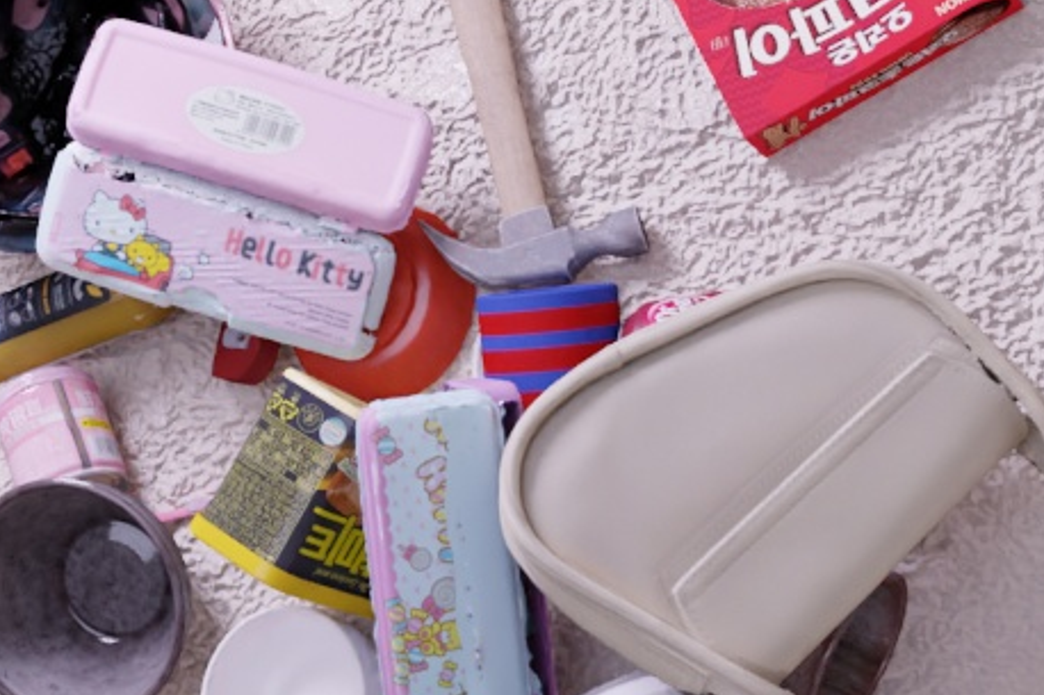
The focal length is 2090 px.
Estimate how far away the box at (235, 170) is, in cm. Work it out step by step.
Edge pixels: (65, 122), (410, 227)
Real size ≈ 19.9 cm
Size in the image = √((410 - 65)² + (227 - 122)²) = 361 px
Depth = focal length · real size / size in the image = 2090 · 19.9 / 361 = 115.2 cm
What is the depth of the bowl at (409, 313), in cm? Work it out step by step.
Edge pixels: (442, 222), (319, 380)
Real size ≈ 11.5 cm
Size in the image = √((442 - 319)² + (380 - 222)²) = 200 px
Depth = focal length · real size / size in the image = 2090 · 11.5 / 200 = 120.2 cm
